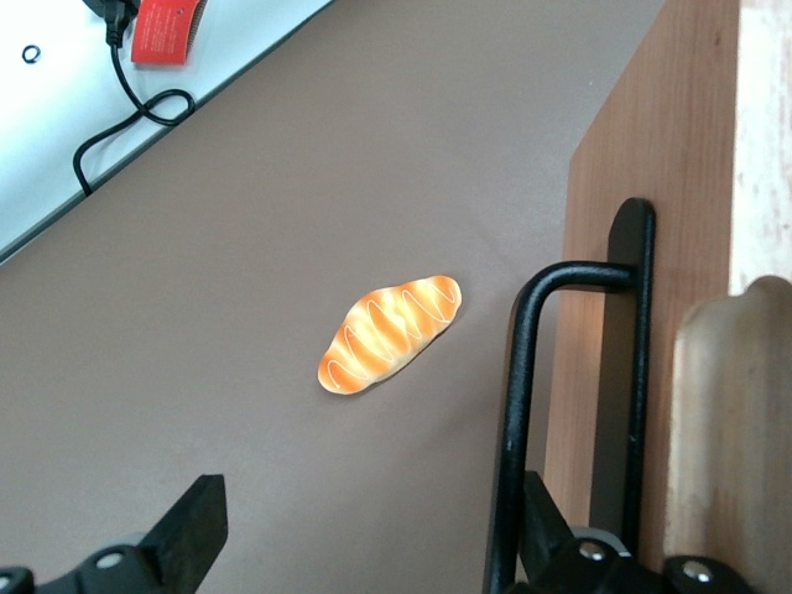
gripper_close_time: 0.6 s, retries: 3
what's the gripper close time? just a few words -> 0.6 s
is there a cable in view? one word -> Yes
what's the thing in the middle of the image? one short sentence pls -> It's a toy-like bread roll with white zigzag icing lines.
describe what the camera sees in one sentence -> A bread-shaped item lies on a plain grey-brown surface, with a black handle on a wooden panel at right, a white surface with a black cable and a red item at top left, and black gripper fingers along the bottom.
how much sideways and how much vertical for the gripper to target the handle bar seen at (514, 410)
Report lengths in mm. No need to be exact. Don't use digits. -> Right by forty-five millimetres, up by twenty-six millimetres
what depth is the handle bar seen at (514, 410) at
Report lengths in mm. No need to be exact. Don't use digits. -> One hundred thirty-eight millimetres
